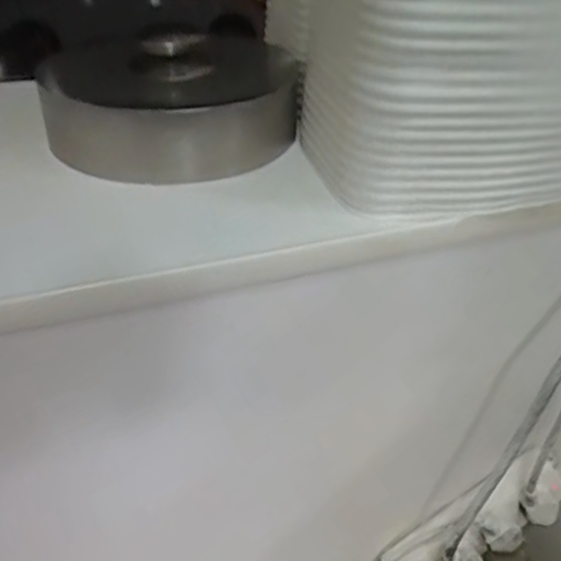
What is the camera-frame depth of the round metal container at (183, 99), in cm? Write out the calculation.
Opposite edges: (42, 109), (298, 109)
Actual span across the line of sight ~ 19.5 cm
Apparent span = 298 - 42 = 256 px
Focal length ~ 570 px
Distance from the camera = focal length * actual span / apparent span = 570 * 19.5 / 256 = 43.4 cm
